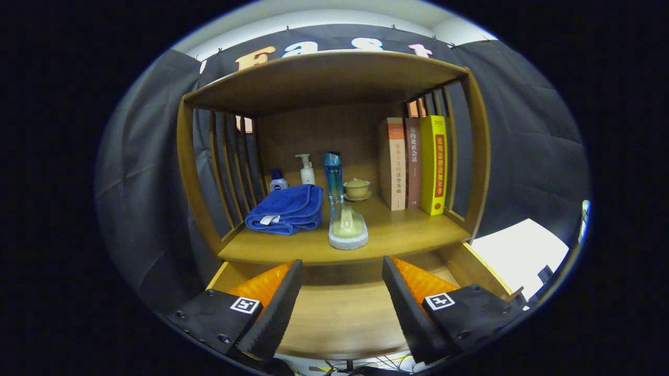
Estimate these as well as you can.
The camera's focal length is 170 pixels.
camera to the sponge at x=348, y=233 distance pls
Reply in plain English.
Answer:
The camera is separated from the sponge at x=348, y=233 by 30.5 centimeters.
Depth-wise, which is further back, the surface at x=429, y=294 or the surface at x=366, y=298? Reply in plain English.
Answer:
Between the surface at x=366, y=298 and the surface at x=429, y=294, the one that lies farther from the camera is the surface at x=366, y=298.
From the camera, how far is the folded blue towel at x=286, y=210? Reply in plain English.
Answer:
From where the picture was taken, the folded blue towel at x=286, y=210 is about 38.8 centimeters away.
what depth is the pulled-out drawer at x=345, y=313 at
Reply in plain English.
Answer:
The range from the camera to the pulled-out drawer at x=345, y=313 is 26.3 centimeters.
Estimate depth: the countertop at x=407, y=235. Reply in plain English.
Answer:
The countertop at x=407, y=235 has a depth from the camera of 32.2 centimeters.
